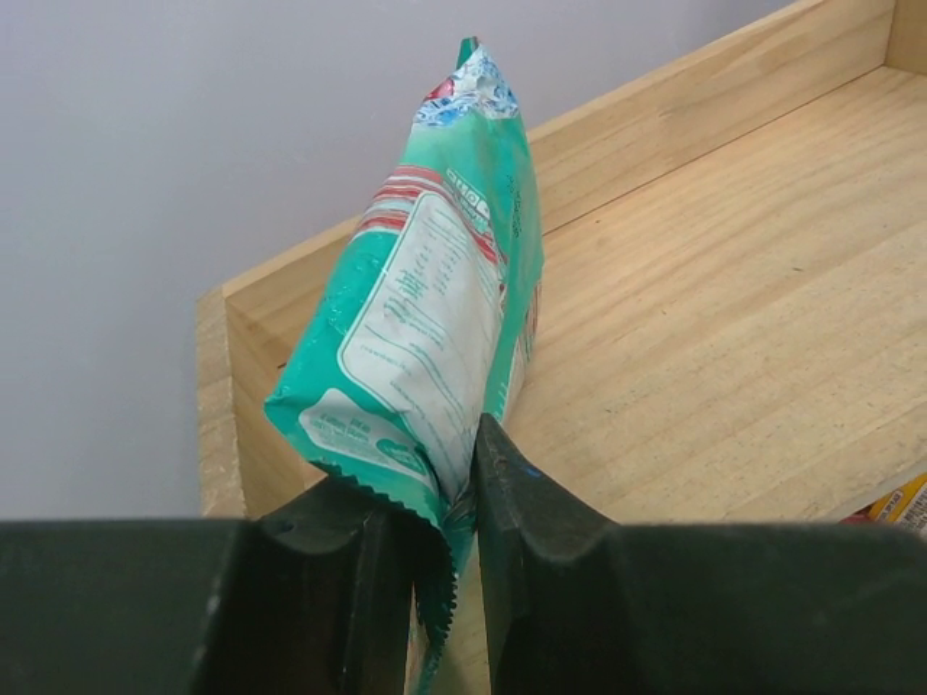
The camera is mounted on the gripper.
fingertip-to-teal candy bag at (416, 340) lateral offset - Left by 0.5 centimetres.
